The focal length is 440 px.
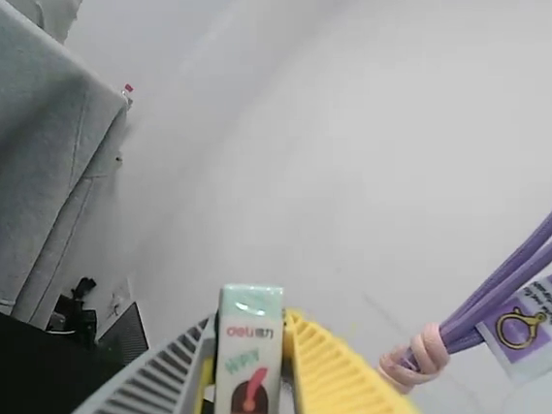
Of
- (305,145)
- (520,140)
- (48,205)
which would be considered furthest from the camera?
(305,145)

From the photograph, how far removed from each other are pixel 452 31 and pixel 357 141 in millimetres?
350

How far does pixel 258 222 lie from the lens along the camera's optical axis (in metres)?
1.232

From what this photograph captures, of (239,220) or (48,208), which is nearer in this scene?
(48,208)

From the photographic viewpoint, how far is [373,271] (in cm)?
91.3

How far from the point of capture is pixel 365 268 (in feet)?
3.051

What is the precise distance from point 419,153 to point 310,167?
1.019 ft

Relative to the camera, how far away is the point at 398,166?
999mm

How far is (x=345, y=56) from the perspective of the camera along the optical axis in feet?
4.355

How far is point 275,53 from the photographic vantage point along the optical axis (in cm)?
161.6

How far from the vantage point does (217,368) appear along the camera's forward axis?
137 mm

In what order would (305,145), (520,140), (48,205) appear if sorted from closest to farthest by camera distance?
(48,205) → (520,140) → (305,145)

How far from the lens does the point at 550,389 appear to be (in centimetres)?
64.8

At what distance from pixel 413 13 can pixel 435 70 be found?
0.844ft

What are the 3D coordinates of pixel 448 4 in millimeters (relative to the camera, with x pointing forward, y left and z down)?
(1145, -446, -525)

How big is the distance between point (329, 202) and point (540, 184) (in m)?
0.449

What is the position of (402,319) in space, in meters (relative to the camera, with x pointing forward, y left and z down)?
(0.826, -0.231, 0.206)

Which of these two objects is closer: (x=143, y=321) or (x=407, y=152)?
(x=407, y=152)

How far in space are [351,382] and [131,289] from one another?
150.9 cm

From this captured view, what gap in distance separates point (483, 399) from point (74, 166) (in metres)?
0.691

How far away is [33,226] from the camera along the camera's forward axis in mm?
583

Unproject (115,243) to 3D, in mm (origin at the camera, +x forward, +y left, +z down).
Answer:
(1723, 631, 145)

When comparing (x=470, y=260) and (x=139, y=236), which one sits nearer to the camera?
(x=470, y=260)
